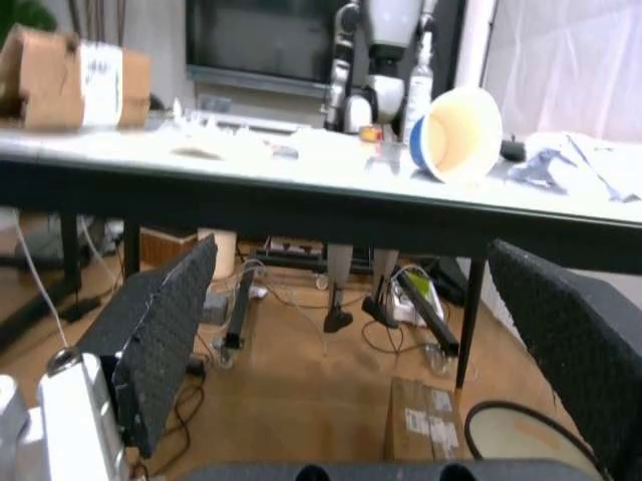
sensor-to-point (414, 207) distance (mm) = 309
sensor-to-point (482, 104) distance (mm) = 378
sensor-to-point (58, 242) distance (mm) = 1862
